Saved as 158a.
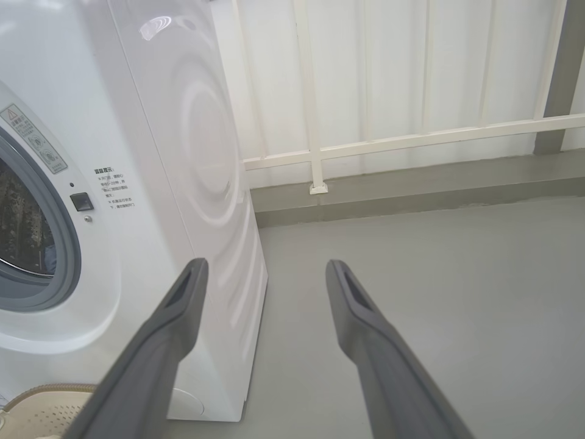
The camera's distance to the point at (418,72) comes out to 115.9 cm.
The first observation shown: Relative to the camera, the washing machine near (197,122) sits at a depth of 46.8 cm.
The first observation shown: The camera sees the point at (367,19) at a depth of 108.9 cm.
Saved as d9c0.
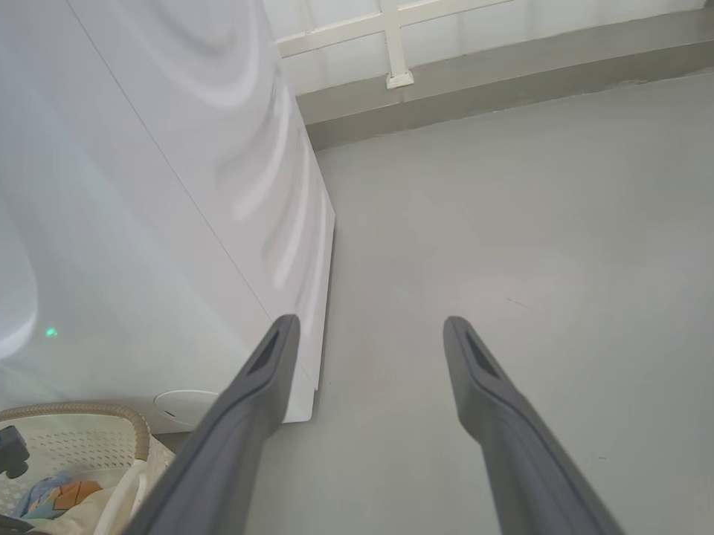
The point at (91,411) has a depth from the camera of 39.7 cm.
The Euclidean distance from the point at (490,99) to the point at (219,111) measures 82.9 cm.
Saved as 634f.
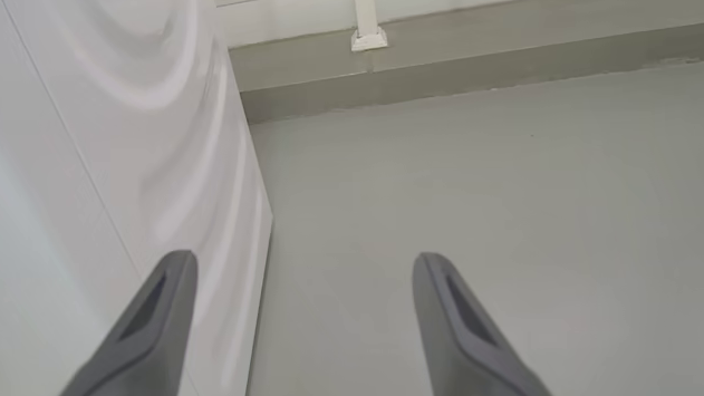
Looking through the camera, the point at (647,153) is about 88.8 cm away.
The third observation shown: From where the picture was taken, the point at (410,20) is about 129.0 cm away.
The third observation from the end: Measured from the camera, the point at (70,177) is 32.7 cm away.
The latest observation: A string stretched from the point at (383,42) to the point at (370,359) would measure 77.5 cm.
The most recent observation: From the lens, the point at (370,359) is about 63.0 cm away.
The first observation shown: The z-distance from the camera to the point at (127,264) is 35.4 cm.
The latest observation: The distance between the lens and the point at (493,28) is 119.0 cm.
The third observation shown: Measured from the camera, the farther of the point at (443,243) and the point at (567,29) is the point at (567,29).
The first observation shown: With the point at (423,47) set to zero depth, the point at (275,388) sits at -52.9 cm.
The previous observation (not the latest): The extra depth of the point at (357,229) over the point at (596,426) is 39.3 cm.
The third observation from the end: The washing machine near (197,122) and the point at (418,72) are 98.5 cm apart.
